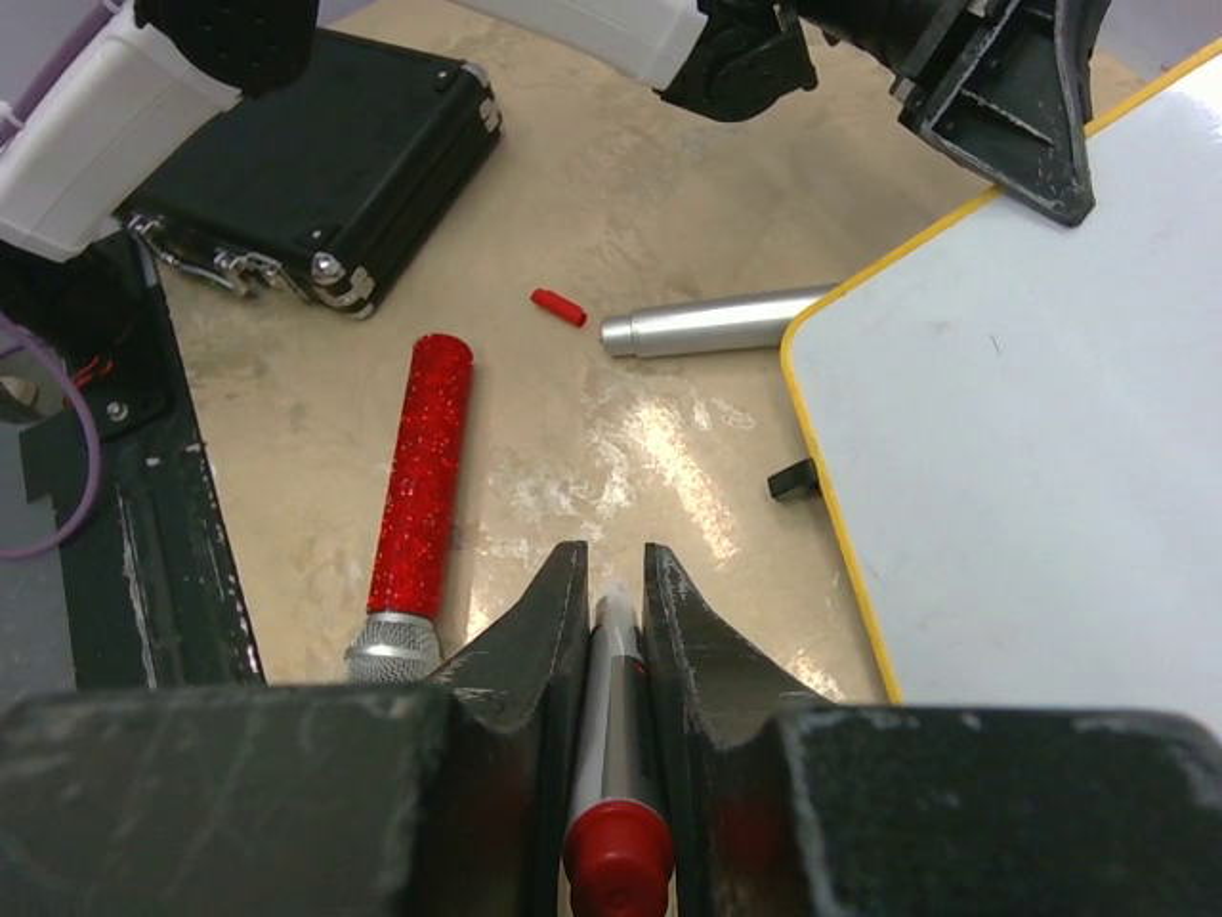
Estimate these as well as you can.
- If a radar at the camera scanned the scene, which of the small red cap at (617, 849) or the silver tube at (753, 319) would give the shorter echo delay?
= the small red cap
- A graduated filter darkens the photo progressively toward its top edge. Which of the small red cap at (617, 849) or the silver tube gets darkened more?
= the silver tube
